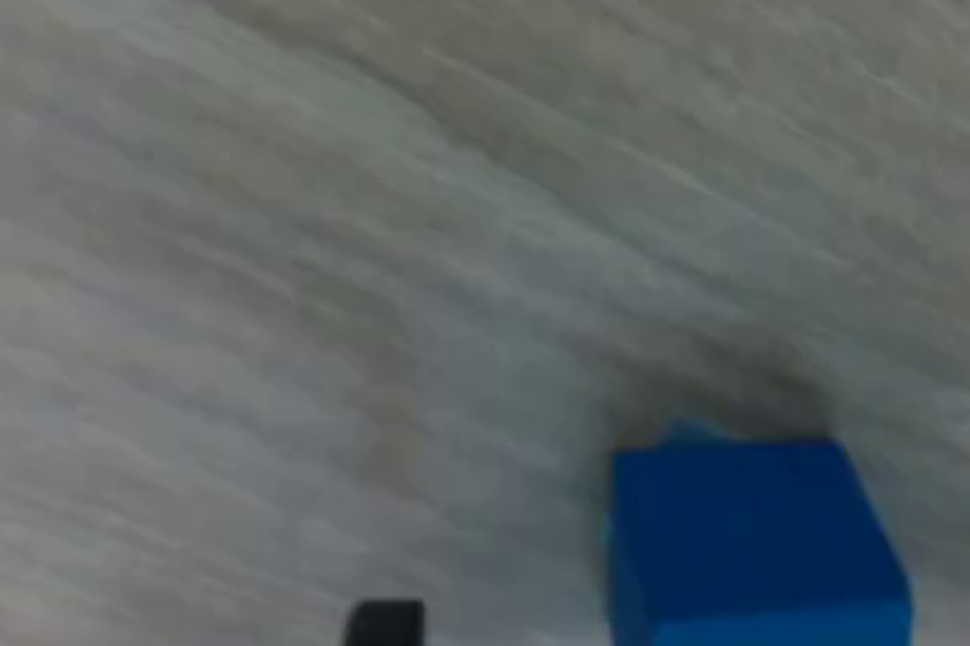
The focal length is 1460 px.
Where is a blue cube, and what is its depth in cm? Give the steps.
Location: (759, 579)
Endpoints: (611, 572), (903, 572)
Apparent span = 903 - 611 = 292 px
Real span ≈ 3.0 cm
Distance = focal length × real span / apparent span = 1460 × 3.0 / 292 = 15.0 cm
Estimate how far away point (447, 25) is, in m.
0.136
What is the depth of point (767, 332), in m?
0.153
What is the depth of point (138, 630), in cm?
16.3
